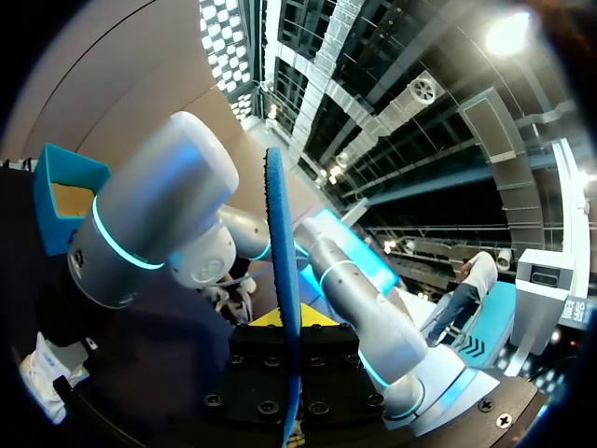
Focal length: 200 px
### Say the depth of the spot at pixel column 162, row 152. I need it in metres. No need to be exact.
0.1 m

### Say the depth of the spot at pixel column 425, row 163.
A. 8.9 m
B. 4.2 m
B

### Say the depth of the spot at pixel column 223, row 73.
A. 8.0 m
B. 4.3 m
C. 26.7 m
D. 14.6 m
B

